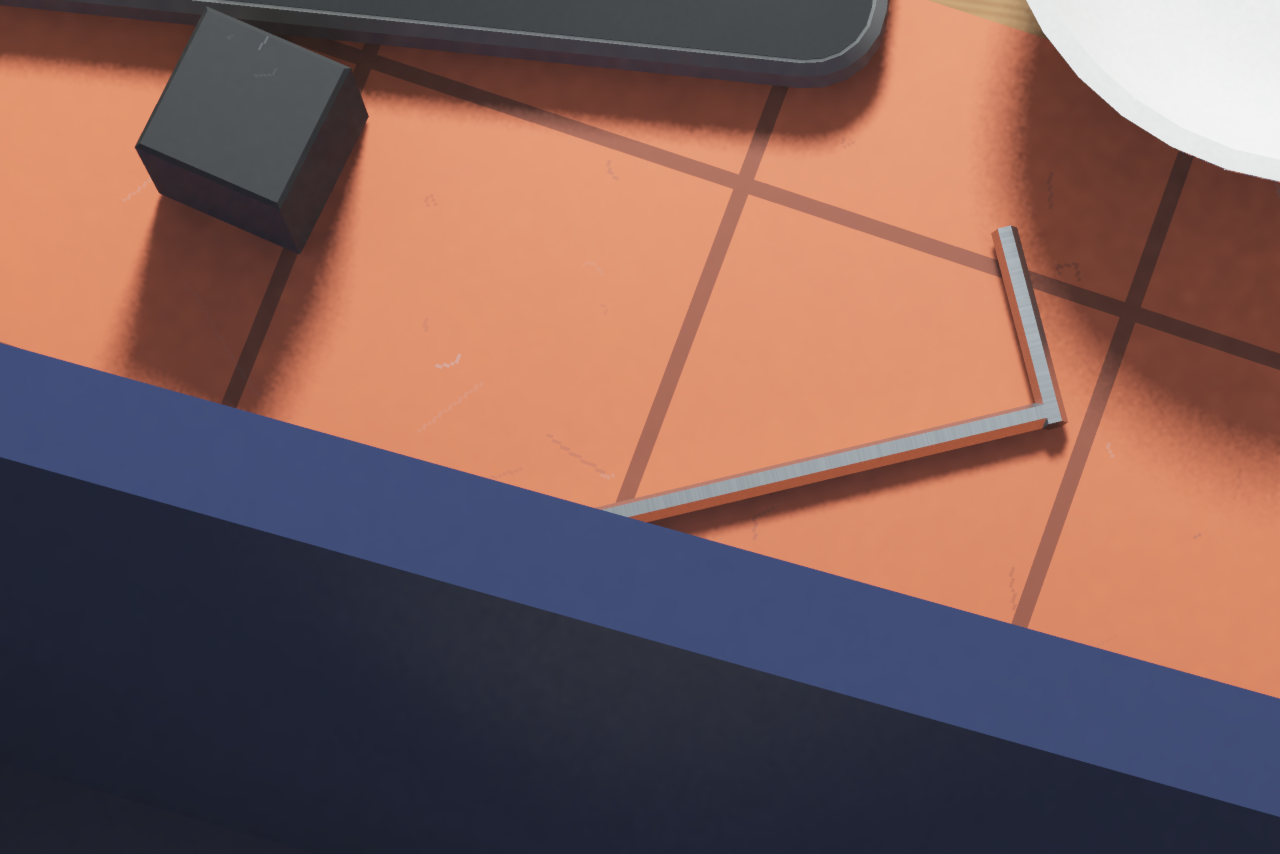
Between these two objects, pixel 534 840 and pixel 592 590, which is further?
pixel 534 840

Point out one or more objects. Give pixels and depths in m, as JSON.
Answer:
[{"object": "cube", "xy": [252, 130], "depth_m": 0.642}]

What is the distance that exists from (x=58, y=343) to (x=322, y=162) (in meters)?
0.046

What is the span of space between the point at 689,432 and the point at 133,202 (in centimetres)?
8.6

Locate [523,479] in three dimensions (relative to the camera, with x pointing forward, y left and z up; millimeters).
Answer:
(650, 16, -7)

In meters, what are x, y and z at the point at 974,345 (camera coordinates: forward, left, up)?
(0.651, -0.046, 0.011)

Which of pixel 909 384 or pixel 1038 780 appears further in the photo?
pixel 909 384

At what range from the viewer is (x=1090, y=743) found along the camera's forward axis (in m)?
0.413

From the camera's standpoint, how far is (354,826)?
1.958 feet

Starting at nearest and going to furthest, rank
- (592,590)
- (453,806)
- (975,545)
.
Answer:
(592,590) < (453,806) < (975,545)

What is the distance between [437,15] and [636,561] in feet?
0.823

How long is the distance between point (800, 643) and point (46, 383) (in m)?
0.073

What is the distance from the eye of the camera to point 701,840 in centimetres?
52.2

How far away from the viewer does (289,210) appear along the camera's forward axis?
2.114ft

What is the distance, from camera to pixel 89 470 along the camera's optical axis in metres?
0.425

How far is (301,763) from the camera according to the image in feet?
1.827

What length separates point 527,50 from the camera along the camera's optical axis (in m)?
0.660

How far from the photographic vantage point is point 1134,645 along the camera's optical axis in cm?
63.9
